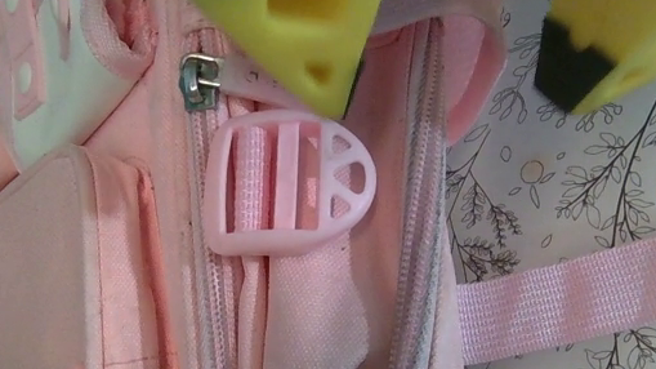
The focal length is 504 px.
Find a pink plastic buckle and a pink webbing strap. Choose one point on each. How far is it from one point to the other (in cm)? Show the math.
Pink plastic buckle: at (291, 188), depth ~ 11.1 cm
Pink webbing strap: at (598, 292), depth ~ 15.8 cm
Offset in the image plane ~ 9.3 cm
Depth offset = 15.8 - 11.1 = 4.7 cm
Straight-line distance = sqrt(offset in the image plane**2 + depth offset**2) = sqrt(9.3**2 + 4.7**2) = 10.4 cm
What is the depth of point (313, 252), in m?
0.113
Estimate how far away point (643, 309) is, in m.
0.155
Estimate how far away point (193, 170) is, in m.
0.123
